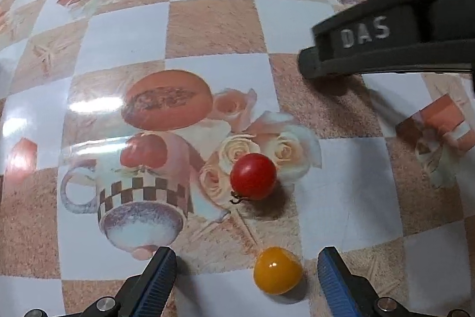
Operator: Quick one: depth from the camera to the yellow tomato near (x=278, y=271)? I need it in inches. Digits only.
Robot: 4.3
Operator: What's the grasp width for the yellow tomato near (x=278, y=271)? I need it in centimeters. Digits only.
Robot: 2.2
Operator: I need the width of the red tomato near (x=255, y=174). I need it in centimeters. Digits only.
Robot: 2.1
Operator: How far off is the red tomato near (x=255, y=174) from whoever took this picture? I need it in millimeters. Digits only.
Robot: 119
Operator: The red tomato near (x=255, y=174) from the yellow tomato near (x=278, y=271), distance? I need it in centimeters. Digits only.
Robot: 4.4
